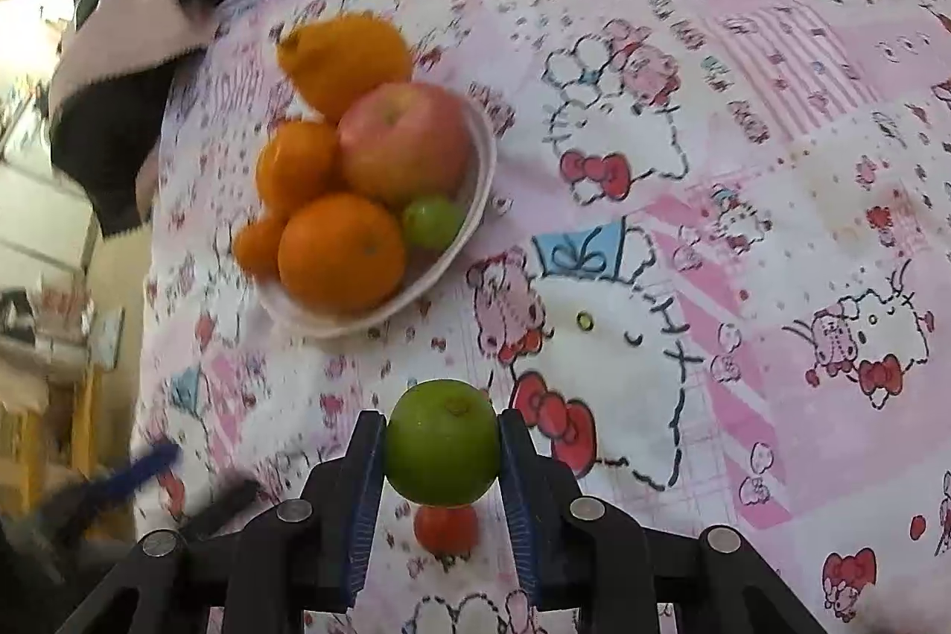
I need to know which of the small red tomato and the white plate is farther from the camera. the white plate
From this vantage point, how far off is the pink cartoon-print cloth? around 0.173 m
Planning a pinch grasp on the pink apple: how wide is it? around 0.076 m
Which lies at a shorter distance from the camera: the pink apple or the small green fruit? the small green fruit
